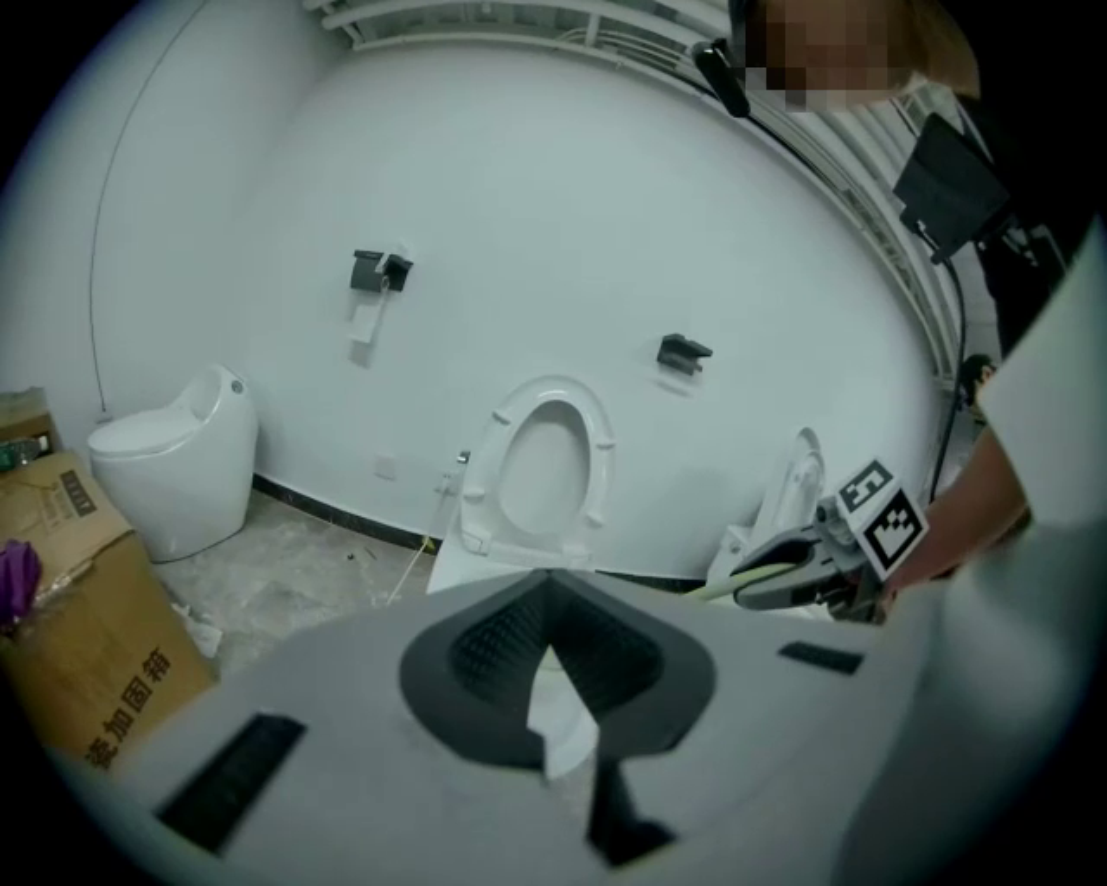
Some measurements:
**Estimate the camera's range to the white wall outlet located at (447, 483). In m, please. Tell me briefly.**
Roughly 0.953m from the viewpoint.

